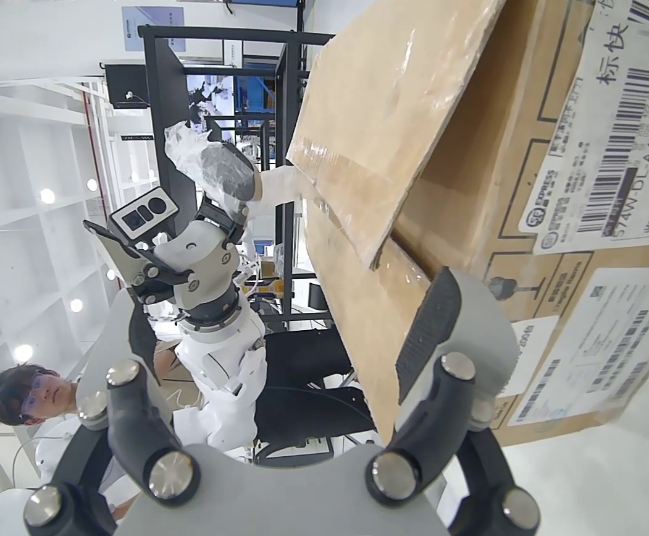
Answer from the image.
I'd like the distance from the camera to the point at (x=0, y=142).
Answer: The depth is 313.3 cm.
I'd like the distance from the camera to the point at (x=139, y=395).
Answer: The depth is 7.0 cm.
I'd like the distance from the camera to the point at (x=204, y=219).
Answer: The depth is 25.9 cm.
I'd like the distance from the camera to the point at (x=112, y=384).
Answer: The depth is 7.1 cm.
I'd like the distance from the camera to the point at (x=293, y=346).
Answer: The depth is 97.7 cm.
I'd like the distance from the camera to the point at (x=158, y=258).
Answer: The depth is 22.9 cm.
